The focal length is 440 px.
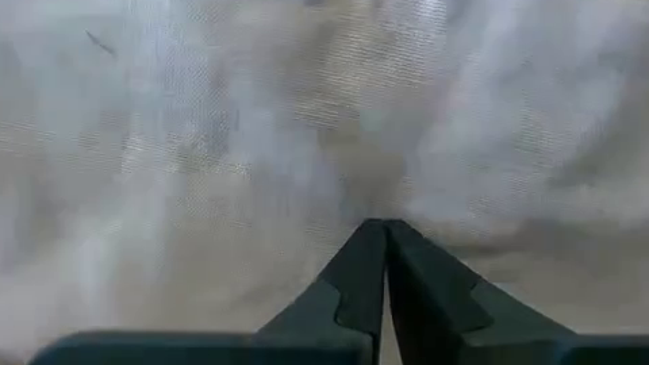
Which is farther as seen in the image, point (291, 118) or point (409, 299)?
point (291, 118)

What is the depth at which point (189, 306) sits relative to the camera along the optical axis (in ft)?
0.404

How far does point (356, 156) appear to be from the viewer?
10.9 cm

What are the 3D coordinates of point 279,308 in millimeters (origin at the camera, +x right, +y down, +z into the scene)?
(-12, 34, 120)

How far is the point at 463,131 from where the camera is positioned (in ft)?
0.339

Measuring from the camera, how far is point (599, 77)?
0.096 meters

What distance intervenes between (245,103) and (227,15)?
0.071 ft

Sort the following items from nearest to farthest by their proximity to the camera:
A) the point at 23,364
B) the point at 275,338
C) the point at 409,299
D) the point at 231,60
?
the point at 275,338
the point at 409,299
the point at 231,60
the point at 23,364

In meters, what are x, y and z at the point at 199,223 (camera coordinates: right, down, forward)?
(-0.033, 0.011, 0.118)

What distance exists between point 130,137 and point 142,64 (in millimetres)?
20

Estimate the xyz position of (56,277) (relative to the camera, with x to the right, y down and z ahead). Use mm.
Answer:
(-76, 27, 128)

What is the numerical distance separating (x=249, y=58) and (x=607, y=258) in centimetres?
10.2

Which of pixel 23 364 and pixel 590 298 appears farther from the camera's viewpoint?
pixel 23 364

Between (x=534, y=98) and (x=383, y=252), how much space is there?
5.2 centimetres

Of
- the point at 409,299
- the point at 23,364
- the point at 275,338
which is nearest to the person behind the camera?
the point at 275,338

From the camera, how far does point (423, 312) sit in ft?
0.238

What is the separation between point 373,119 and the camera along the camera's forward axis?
0.348 ft

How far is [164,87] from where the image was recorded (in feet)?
0.368

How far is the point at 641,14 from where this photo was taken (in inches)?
3.65

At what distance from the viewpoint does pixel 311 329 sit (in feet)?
0.190

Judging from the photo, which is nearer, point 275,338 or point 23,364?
point 275,338

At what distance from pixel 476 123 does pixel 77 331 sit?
0.414ft

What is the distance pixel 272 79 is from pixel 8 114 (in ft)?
0.240
